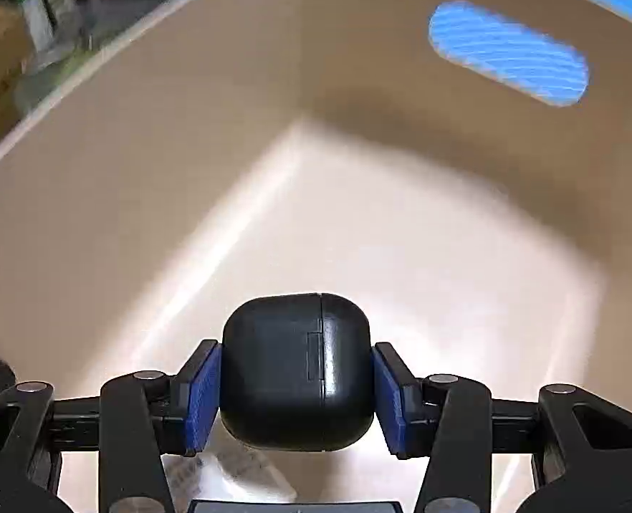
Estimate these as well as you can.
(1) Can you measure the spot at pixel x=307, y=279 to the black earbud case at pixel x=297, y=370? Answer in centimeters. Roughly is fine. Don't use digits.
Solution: Twelve centimetres
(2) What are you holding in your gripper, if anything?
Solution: A small, rounded black case
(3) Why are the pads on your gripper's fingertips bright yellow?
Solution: The pads on my fingertips are blue, not yellow.
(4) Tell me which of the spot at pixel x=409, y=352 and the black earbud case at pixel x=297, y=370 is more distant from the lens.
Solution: The spot at pixel x=409, y=352
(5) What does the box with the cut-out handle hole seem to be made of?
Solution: Cardboard
